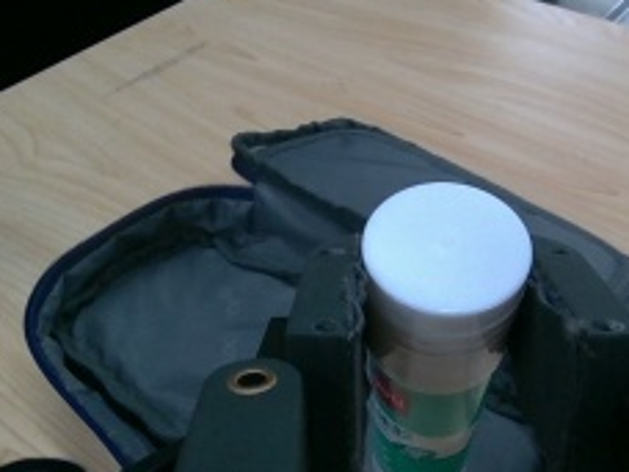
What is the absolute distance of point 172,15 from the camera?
1.718 ft

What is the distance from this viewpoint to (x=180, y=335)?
0.27 meters

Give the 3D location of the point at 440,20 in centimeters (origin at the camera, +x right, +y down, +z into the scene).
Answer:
(10.0, -17.0, 46.8)

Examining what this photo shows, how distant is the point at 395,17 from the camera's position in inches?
18.82

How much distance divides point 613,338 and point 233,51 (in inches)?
17.25

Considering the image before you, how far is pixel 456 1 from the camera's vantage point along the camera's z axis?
1.600ft

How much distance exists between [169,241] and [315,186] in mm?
83

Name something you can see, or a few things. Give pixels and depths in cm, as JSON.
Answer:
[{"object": "green-and-red label", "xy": [426, 412], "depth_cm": 10.6}]

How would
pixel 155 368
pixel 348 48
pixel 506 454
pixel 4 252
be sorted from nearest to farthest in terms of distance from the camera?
pixel 506 454 < pixel 155 368 < pixel 4 252 < pixel 348 48

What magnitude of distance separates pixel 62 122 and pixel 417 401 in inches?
15.24

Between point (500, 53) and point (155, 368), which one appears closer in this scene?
point (155, 368)

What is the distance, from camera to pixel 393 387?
0.10 meters

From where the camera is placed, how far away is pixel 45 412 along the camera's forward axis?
0.883 ft

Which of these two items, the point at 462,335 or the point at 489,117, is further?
the point at 489,117

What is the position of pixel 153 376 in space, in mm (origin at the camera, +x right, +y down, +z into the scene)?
(-66, 58, 257)

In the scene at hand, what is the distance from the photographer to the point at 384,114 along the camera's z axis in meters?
0.39

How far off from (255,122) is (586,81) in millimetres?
224

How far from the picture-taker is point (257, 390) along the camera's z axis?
6.9 cm
